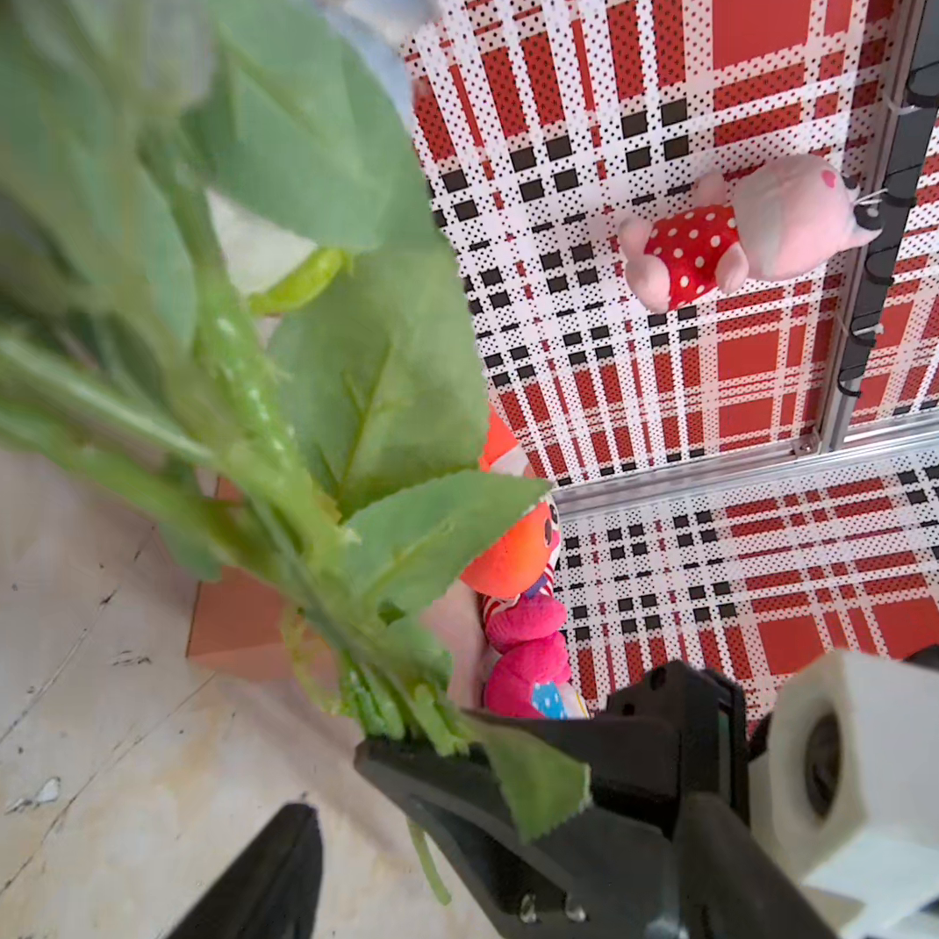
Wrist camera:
How should I move, left or right, to get my gripper in line with the green leaf at column 298, row 131?
left

Would a 0.02 m advance of the TCP along its approach vector fall short of the green leaf at column 298, row 131? Reply YES or NO.
NO

From the gripper's perspective, how far above or below its aim is the green leaf at column 298, row 131 (meters)? Number only. Use signs: + is up.
+0.092

